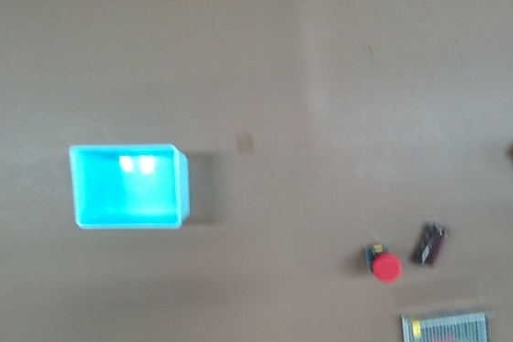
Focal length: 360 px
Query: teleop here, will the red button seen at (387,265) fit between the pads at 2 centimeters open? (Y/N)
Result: N.
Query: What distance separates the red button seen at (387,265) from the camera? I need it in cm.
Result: 48.1
